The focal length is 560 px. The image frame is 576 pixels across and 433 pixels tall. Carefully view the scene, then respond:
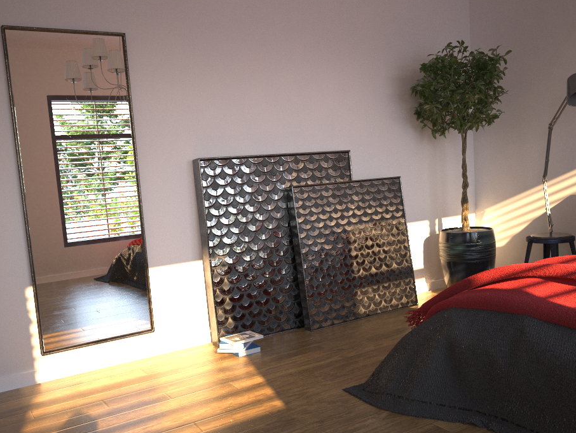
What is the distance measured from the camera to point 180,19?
3632 millimetres

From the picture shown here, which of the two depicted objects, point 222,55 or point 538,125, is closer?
point 222,55

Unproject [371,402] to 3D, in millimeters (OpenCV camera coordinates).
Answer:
(392, 872, 2622)

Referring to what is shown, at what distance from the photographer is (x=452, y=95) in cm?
434

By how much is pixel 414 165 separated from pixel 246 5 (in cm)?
191

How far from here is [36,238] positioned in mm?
3182

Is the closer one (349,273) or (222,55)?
(222,55)

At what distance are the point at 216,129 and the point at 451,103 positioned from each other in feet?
5.78

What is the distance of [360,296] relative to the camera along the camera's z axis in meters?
4.15

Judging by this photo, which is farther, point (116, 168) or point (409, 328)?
point (409, 328)

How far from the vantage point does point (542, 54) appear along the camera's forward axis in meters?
4.53

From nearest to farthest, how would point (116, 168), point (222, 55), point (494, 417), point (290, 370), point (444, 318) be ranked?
point (494, 417)
point (444, 318)
point (290, 370)
point (116, 168)
point (222, 55)

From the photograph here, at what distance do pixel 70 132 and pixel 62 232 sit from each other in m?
0.58

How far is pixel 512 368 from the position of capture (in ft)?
7.26

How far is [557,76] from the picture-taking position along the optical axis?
14.6 ft

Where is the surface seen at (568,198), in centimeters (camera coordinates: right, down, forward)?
(218, -13, 446)

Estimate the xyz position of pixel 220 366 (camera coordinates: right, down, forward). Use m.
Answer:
(-0.40, 0.89, 3.30)

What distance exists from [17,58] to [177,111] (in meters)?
0.97

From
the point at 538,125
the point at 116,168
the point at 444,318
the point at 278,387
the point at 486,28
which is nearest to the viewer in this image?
the point at 444,318

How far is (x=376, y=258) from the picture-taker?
4265 mm

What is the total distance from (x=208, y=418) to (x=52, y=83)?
2.06 metres

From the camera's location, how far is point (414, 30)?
15.5 ft

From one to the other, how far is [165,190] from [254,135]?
757 mm
